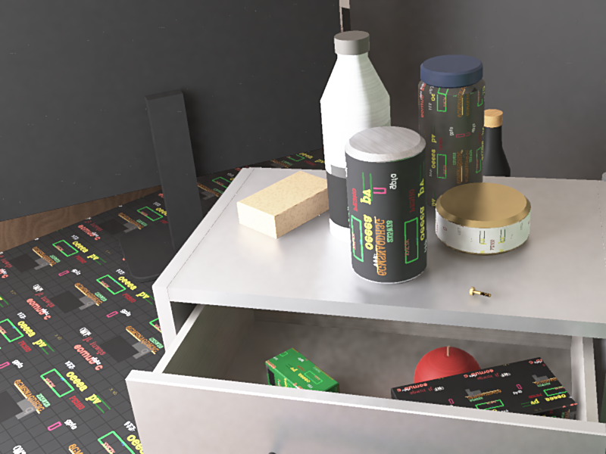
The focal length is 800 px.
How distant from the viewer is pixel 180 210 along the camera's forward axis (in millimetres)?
1320

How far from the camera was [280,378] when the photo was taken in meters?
0.73

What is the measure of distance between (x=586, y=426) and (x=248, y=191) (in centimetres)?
44.7

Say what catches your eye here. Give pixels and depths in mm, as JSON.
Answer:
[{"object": "box", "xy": [285, 204], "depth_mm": 782}, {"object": "jar", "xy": [451, 122], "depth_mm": 744}, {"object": "can", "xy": [482, 219], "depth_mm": 703}, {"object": "monitor", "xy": [154, 102], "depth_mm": 1227}]

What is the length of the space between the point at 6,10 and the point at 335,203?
647 mm

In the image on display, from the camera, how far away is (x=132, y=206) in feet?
5.07

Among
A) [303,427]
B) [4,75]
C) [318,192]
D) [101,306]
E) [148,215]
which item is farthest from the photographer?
[148,215]

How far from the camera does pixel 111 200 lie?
1535 millimetres

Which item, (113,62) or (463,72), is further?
(113,62)

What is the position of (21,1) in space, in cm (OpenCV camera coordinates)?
(-39.4, -31.5, 112.5)

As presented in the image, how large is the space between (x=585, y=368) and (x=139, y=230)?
957mm

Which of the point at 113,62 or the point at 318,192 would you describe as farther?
the point at 113,62

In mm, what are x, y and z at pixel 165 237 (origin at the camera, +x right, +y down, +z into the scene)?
(-240, 18, 1402)

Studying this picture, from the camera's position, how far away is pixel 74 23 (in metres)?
1.16

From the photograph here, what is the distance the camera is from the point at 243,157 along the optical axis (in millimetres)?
1349

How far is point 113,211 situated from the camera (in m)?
1.53

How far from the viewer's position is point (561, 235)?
0.73 meters

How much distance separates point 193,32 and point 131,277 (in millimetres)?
403
